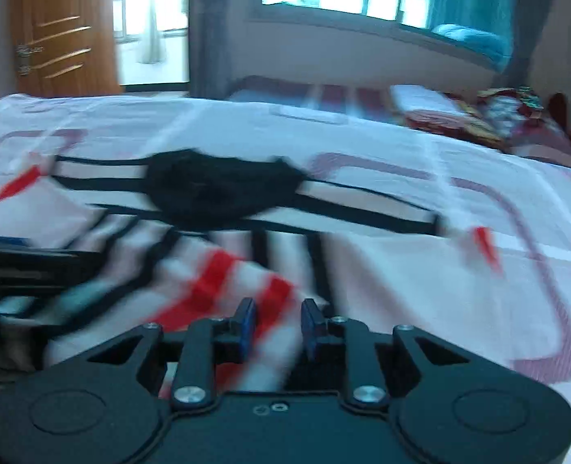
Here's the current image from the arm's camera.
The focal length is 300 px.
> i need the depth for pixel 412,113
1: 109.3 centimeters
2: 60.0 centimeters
1
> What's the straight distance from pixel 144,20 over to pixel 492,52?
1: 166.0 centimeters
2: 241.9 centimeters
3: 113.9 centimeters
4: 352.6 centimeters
4
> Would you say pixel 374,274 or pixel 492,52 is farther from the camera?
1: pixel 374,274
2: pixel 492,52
2
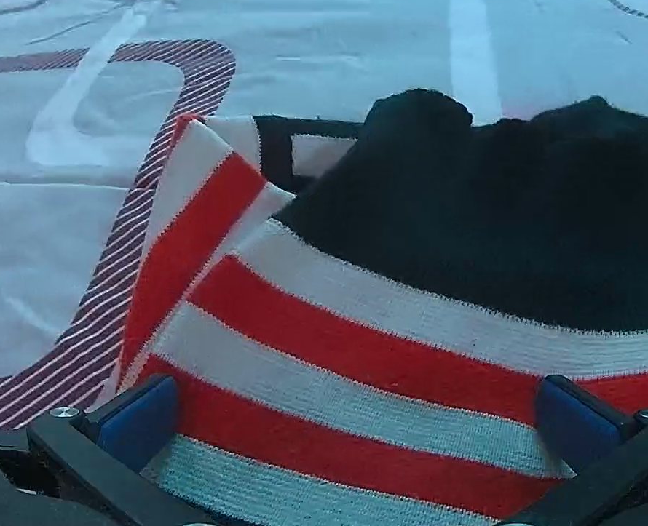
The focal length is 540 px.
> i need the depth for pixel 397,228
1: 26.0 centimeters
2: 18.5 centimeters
2
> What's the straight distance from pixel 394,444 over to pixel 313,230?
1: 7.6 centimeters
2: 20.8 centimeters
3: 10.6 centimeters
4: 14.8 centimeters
1
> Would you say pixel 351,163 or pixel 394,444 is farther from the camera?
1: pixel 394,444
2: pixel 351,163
2
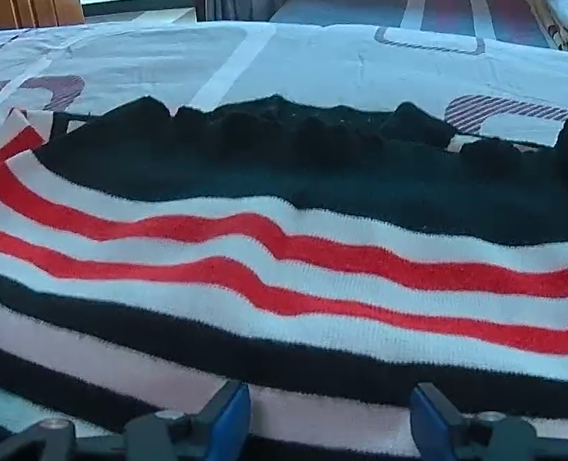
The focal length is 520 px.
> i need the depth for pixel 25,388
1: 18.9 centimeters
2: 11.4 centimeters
1
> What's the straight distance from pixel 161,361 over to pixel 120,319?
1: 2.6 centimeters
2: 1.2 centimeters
1
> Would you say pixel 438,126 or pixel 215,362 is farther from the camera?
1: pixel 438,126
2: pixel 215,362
1
